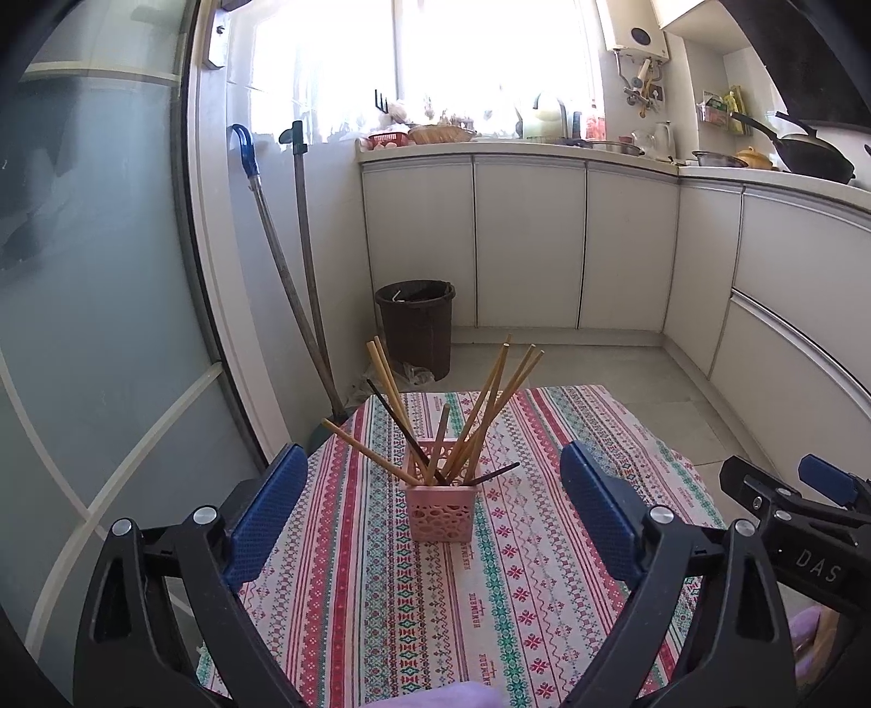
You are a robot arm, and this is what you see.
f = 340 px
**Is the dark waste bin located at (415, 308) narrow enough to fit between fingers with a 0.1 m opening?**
Nope

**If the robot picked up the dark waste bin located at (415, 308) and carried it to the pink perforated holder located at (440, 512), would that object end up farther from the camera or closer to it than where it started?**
Closer

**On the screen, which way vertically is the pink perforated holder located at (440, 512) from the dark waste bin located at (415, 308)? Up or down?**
Down

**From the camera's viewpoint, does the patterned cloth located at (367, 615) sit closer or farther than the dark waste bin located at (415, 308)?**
Closer

